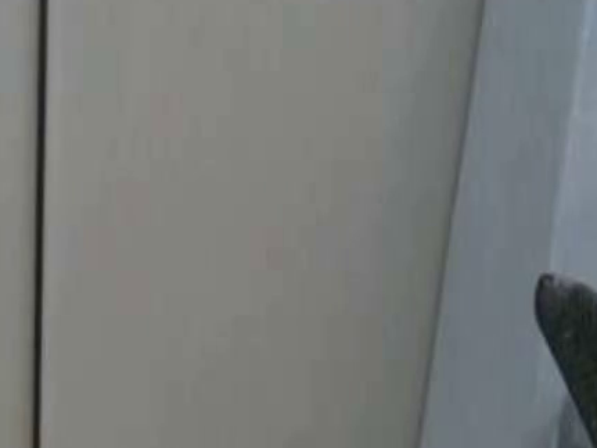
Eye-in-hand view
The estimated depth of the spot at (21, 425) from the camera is 56.1 centimetres.
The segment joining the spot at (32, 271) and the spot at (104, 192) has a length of 7.9 centimetres.
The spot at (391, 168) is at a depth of 60.0 centimetres.
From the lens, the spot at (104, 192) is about 53.8 centimetres away.
